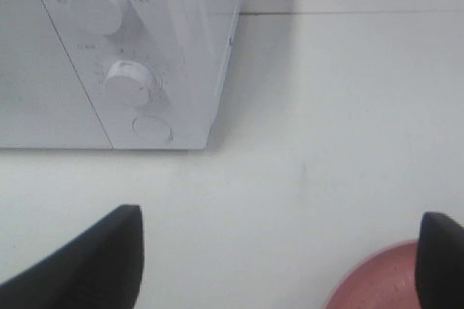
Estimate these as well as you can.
Question: What's the along-axis gap between the gripper tips and the round button located at (99, 5)?
(A) 170 millimetres
(B) 240 millimetres
(C) 121 millimetres
(D) 339 millimetres
Answer: B

Question: For alignment with the round button located at (99, 5), is a rightward move of the end effector required?
(A) No
(B) Yes
Answer: A

Question: you need to point at the round button located at (99, 5) - up or down in your camera picture?
(A) up
(B) down
Answer: A

